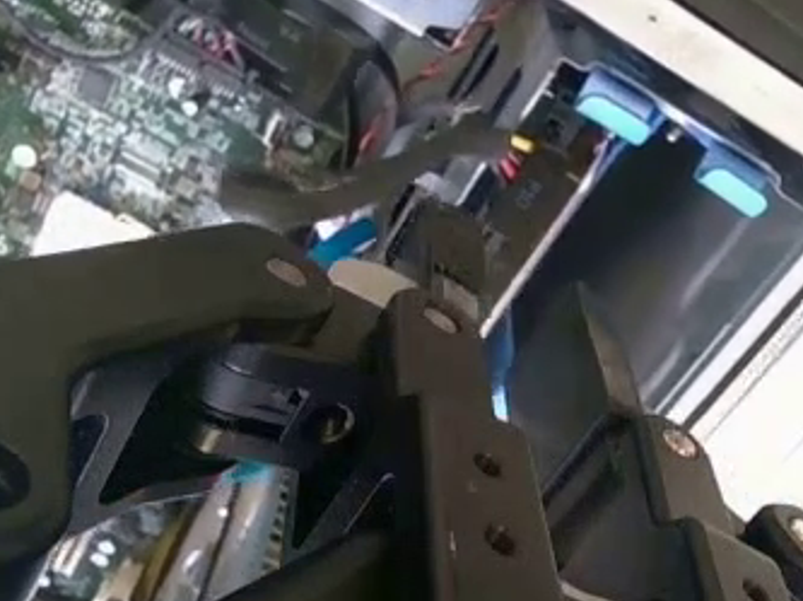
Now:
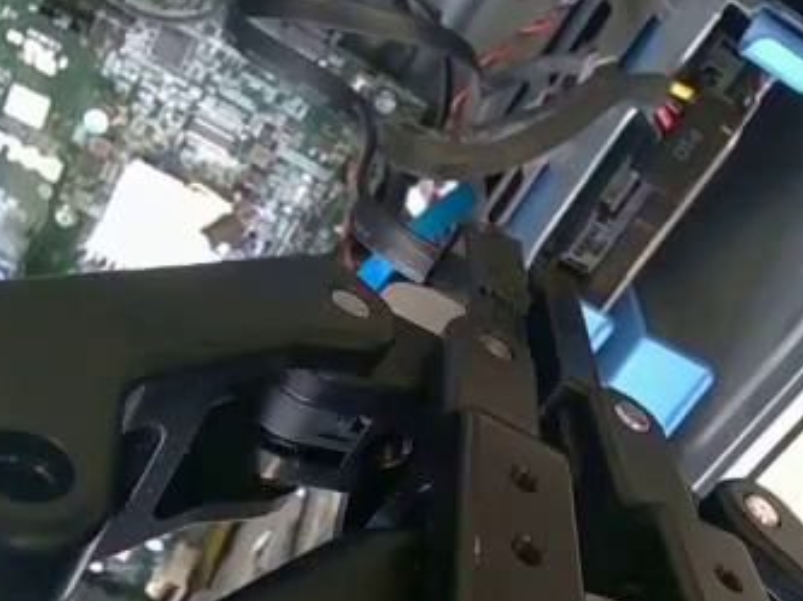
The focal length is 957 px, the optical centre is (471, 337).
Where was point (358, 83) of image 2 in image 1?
[274, 119]
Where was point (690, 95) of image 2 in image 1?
[529, 147]
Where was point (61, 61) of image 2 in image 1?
out of view
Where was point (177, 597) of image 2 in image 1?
out of view
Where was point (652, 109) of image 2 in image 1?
[496, 161]
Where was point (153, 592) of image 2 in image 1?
out of view
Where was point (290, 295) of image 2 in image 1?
on the gripper
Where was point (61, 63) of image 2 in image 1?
out of view
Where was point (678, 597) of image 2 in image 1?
on the gripper
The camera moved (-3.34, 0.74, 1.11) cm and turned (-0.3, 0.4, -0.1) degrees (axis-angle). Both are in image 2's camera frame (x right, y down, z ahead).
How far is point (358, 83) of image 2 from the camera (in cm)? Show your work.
In image 1: (274, 119)
Lens distortion: small
Corrected for the turn = (274, 119) rotated by (0.3, -0.4, 0.1) degrees = (267, 113)
Parallax in x = 267 - 358 = -91 px
Pixels from centre = 267 - 471 = -204 px
Depth = (focal length * move right - pixels from centre * move ahead) / parallax = (957 * (-3.34) - (-204) * 1.11) / (-91) = (-3196.38 - (-226.44)) / (-91) = -2969.94 / (-91) = 32.6 cm
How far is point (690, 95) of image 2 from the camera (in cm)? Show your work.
In image 1: (529, 147)
Lens distortion: small
Corrected for the turn = (529, 147) rotated by (0.3, -0.4, 0.1) degrees = (523, 142)
Parallax in x = 523 - 690 = -167 px
Pixels from centre = 523 - 471 = 52 px
Depth = (focal length * move right - pixels from centre * move ahead) / parallax = (957 * (-3.34) - 52 * 1.11) / (-167) = (-3196.38 - 57.72) / (-167) = -3254.1 / (-167) = 19.5 cm
